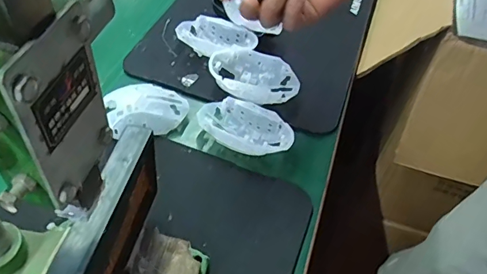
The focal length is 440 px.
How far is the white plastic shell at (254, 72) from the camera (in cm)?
56.4
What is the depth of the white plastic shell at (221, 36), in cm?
61.3
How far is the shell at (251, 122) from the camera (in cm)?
51.7
